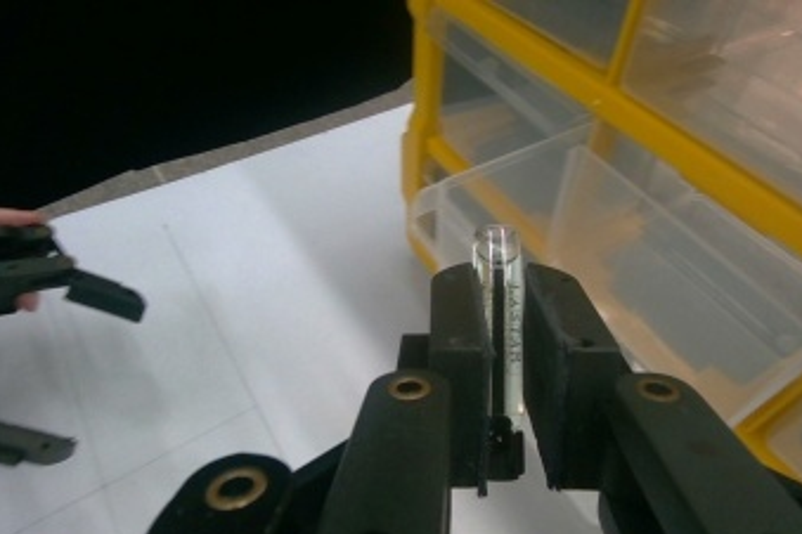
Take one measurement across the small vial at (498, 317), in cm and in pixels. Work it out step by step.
Actual size ≈ 3.3 cm
Opposite edges: (497, 225), (500, 414)
Size in the image = sqrt((500 - 497)^2 + (414 - 225)^2) = 189 px
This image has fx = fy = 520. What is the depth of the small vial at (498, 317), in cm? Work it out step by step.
Distance = focal length * actual size / size in the image = 520 * 3.3 / 189 = 9.1 cm
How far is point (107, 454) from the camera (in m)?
0.308
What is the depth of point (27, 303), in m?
0.279
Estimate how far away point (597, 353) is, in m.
0.074
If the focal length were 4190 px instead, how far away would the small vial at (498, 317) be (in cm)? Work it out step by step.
Distance = focal length * actual size / size in the image = 4190 * 3.3 / 189 = 73.2 cm
